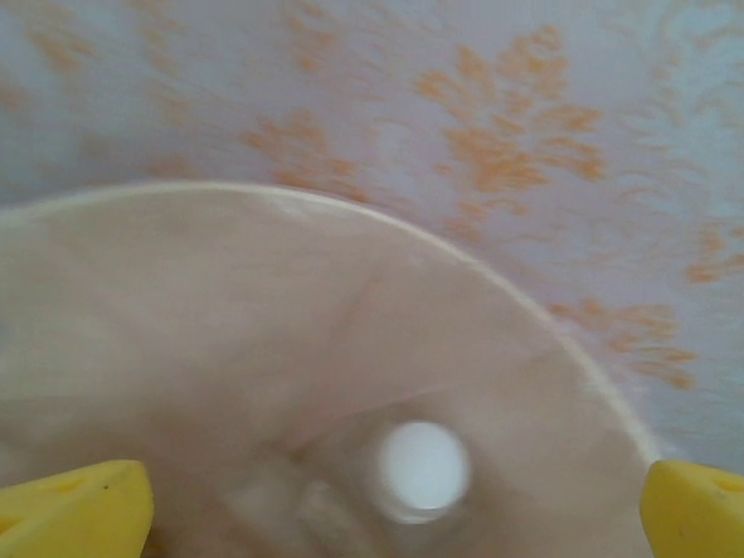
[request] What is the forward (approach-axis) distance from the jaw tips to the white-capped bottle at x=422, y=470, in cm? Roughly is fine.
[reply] about 8 centimeters
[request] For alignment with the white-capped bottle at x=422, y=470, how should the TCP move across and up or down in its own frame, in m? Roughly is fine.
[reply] right: 0.01 meters / down: 0.08 meters
